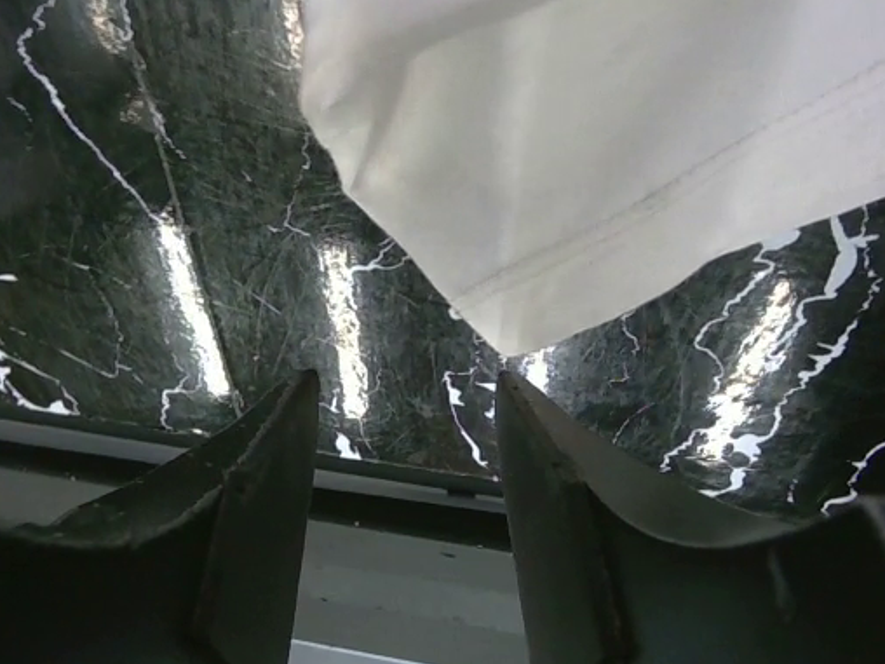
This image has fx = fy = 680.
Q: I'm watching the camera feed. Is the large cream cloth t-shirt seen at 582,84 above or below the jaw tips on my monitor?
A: above
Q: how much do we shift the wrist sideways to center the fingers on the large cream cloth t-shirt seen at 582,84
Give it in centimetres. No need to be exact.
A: 3 right
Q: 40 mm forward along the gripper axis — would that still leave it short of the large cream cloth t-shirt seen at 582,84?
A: no
